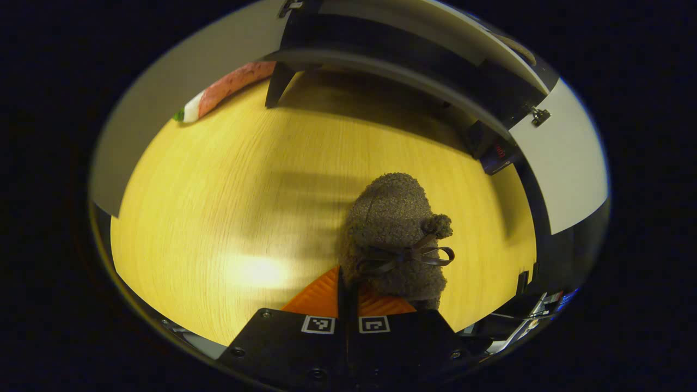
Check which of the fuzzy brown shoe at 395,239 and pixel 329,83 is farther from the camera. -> Pixel 329,83
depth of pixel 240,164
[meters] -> 0.206 meters
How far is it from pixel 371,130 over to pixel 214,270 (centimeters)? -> 35.1 centimeters
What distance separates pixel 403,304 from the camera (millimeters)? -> 89 millimeters
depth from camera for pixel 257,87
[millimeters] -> 283 millimeters
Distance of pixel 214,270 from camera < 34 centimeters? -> Yep
